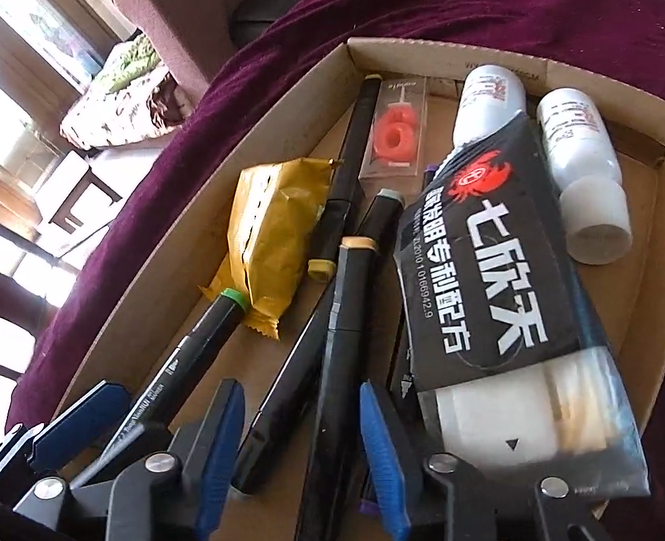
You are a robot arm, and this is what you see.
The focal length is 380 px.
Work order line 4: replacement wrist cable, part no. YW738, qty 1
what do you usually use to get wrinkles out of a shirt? an iron
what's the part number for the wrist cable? The wrist cable's part number is YW738.
Can you tell me which is farther away, the tan-capped marker near column 328, row 416 or the black packet near column 493, row 286? Tell me briefly. The tan-capped marker, by depth.
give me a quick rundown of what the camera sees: A shallow box on a dark purple cloth holds several black markers, a gold wrapper, two white bottles, a small clear case with a red item and a black packet with white Chinese text. Black and blue gripper fingers reach in from the bottom edge. Part of a room with some furniture shows at the upper left.
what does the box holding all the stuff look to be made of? brown cardboard
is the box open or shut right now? It's open at the top, with its contents in view.
Checking: how far is pixel column 343, row 256 from my camera right now? Tell me briefly. Roughly 150 mm.
